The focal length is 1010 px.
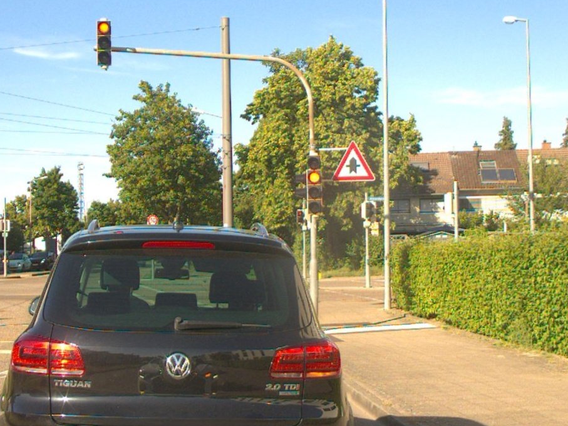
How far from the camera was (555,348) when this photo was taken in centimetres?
1425

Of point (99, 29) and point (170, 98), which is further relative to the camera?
point (170, 98)

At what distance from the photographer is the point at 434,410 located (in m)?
9.40

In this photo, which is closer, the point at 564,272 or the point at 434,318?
the point at 564,272

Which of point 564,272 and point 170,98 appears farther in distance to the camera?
point 170,98

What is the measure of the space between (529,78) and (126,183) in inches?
1546

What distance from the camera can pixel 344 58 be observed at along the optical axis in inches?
2065

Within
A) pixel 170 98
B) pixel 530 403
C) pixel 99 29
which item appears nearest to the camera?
pixel 530 403

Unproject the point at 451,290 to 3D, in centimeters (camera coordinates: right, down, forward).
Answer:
(310, 138, 1912)

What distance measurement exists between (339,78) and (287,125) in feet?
11.6

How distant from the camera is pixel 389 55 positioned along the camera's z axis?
24118 mm

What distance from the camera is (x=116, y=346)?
4.62 metres

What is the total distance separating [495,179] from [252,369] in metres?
71.1

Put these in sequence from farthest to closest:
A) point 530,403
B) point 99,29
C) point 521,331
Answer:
point 99,29 > point 521,331 > point 530,403

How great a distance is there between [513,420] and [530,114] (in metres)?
24.8

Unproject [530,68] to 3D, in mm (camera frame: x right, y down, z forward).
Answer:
(7652, -4302, 32595)

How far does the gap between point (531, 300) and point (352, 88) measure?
36152 mm

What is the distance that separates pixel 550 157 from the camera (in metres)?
65.0

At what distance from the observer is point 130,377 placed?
4564 mm

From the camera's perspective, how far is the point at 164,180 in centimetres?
6709

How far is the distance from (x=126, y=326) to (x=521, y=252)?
11.2 meters

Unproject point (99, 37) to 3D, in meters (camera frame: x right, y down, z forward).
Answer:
(-3.51, -3.20, 19.16)

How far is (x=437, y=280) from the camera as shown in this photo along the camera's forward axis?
20.1m
